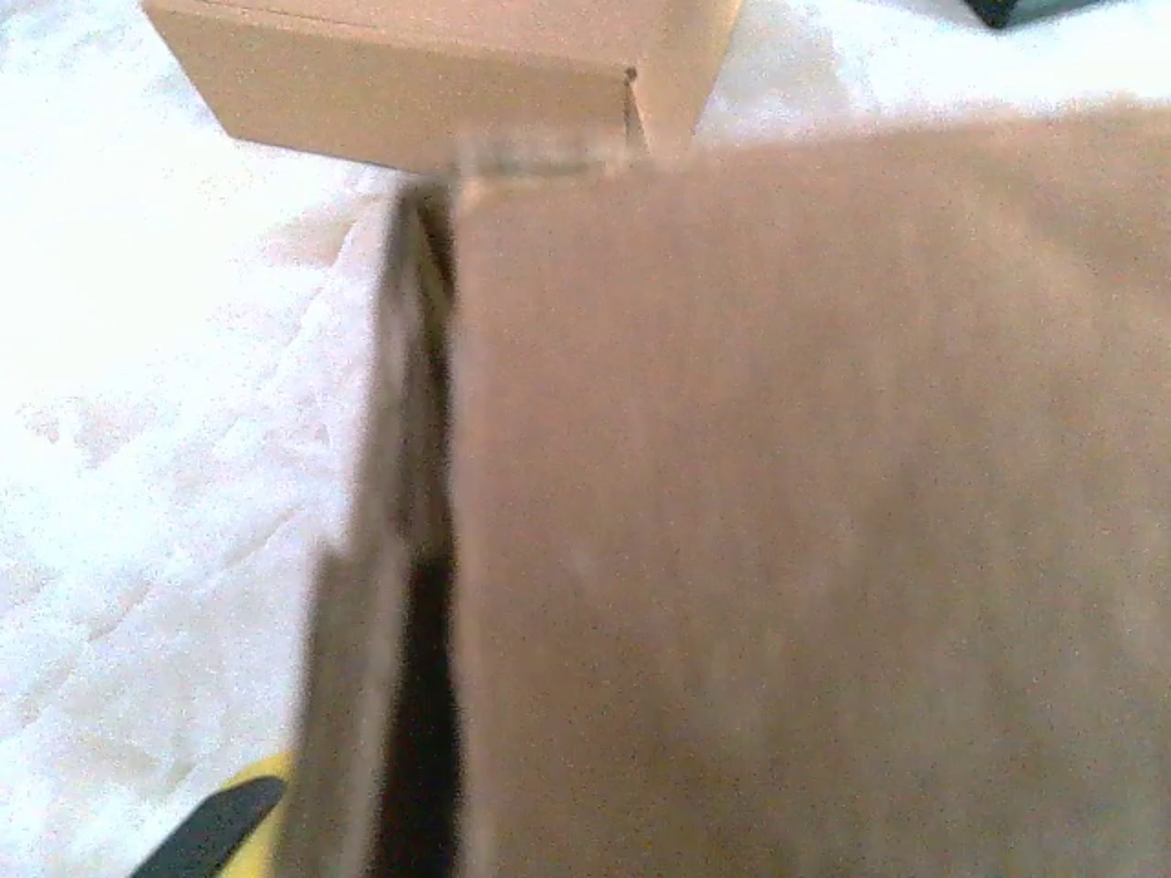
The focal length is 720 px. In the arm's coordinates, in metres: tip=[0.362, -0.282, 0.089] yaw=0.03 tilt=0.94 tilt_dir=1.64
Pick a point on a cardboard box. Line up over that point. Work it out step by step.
Cardboard box: pixel (363, 81)
Going straight down, the gripper lands at: (597, 756)
Offset right in the picture ≈ -0.067 m
Offset up in the picture ≈ 0.180 m
Picture right, in the arm's axes = (cos(yaw), sin(yaw)) = (cos(0.03), sin(0.03)) = (1.000, 0.030)
Picture up, in the arm's axes = (-sin(yaw), cos(yaw)) = (-0.030, 1.000)
Move = offset right × picture right + offset up × picture up = -0.067 × (1.000, 0.030) + 0.180 × (-0.030, 1.000) = (-0.072, 0.178) m
Goal = tip + move = (0.362, -0.282) + (-0.072, 0.178) = (0.290, -0.104) m
Distance to move = √((-0.072)² + 0.178²) = 0.192 m
Lined up to begin with (within 0.02 m)? 0.192 ≥ 0.02, so no
